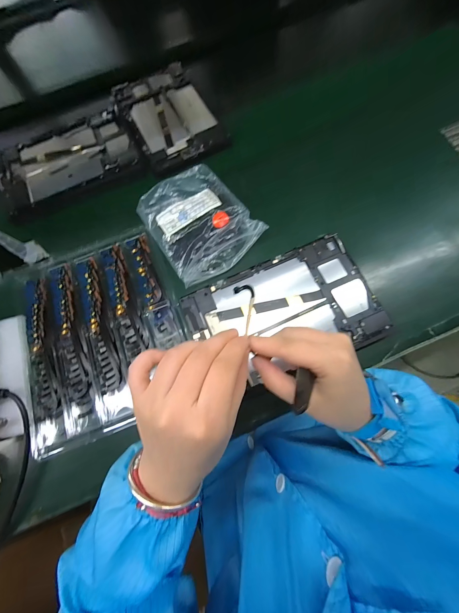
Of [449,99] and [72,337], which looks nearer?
[72,337]

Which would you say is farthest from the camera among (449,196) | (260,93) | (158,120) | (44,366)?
(260,93)

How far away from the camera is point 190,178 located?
383mm

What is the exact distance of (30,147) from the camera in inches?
16.84

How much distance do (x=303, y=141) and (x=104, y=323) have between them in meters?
0.57

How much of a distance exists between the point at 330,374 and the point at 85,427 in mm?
318

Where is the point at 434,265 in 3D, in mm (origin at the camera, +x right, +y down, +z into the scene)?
(293, -58, 348)

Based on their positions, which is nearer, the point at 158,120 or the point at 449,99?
the point at 158,120

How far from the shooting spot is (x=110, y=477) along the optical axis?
7.77 inches

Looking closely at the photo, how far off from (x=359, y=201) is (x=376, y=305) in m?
0.31

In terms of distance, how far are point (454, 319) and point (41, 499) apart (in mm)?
586

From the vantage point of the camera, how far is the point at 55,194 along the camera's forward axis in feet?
1.29

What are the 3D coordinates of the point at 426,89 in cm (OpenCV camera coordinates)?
(47.6, -52.3, 58.6)

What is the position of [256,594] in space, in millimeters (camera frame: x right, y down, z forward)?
(22, 234, 198)

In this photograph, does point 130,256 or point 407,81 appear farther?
point 407,81

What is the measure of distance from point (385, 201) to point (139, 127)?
48.4cm

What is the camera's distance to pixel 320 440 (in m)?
0.30

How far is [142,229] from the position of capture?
385 millimetres

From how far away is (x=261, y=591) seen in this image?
199 millimetres

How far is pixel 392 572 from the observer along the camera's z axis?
17.2 cm

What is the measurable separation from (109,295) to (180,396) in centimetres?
25.9

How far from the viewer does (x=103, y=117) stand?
17.04 inches

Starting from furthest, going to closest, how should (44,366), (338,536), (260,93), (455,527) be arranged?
(260,93), (44,366), (338,536), (455,527)
